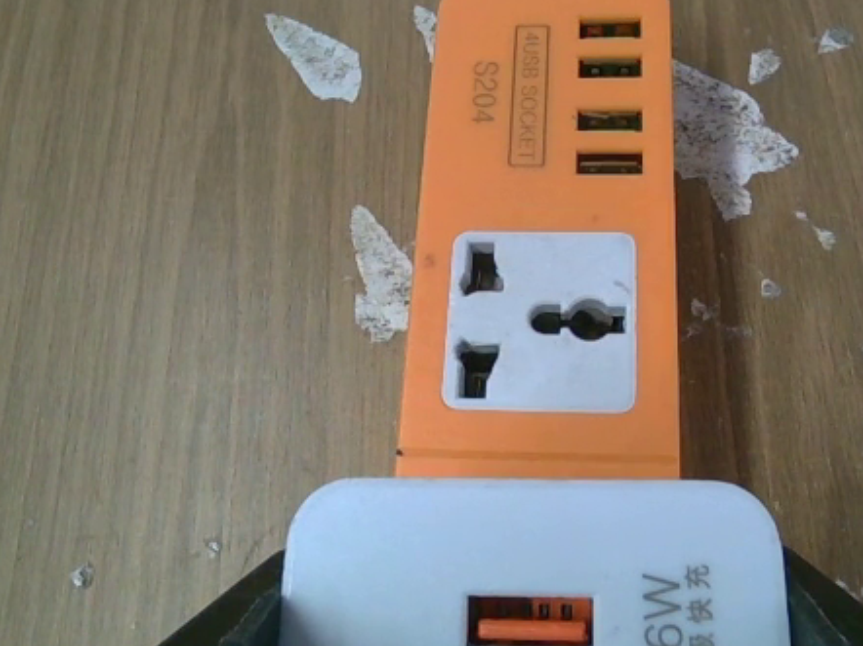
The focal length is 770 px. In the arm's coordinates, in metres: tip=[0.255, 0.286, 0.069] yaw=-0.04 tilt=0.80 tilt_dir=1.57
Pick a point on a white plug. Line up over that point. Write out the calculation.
White plug: pixel (535, 609)
Spot straight below the gripper: (532, 593)
Gap right in the image ≈ 0.001 m
Gap up in the image ≈ -0.002 m
Image right, in the arm's axes = (cos(yaw), sin(yaw)) = (cos(-0.04), sin(-0.04)) = (0.999, -0.040)
Image up, in the arm's axes = (-sin(yaw), cos(yaw)) = (0.040, 0.999)
Move = gap right · image right + gap up · image up = 0.001 · (0.999, -0.040) + (-0.002) · (0.040, 0.999) = (0.001, -0.002) m
Target = tip + move = (0.255, 0.286) + (0.001, -0.002) = (0.256, 0.284) m
Distance to move = √(0.001² + (-0.002)²) = 0.002 m
Lined up to begin with (within 0.02 m)? 0.002 < 0.02, so yes
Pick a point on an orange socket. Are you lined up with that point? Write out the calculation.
Orange socket: pixel (545, 153)
Spot straight below the gripper: (532, 593)
Gap right in the image ≈ 0.002 m
Gap up in the image ≈ 0.080 m
Image right, in the arm's axes = (cos(yaw), sin(yaw)) = (cos(-0.04), sin(-0.04)) = (0.999, -0.040)
Image up, in the arm's axes = (-sin(yaw), cos(yaw)) = (0.040, 0.999)
Move = gap right · image right + gap up · image up = 0.002 · (0.999, -0.040) + 0.080 · (0.040, 0.999) = (0.005, 0.080) m
Target = tip + move = (0.255, 0.286) + (0.005, 0.080) = (0.260, 0.366) m
Distance to move = √(0.005² + 0.080²) = 0.080 m
Lined up (within 0.02 m)? 0.080 ≥ 0.02, so no
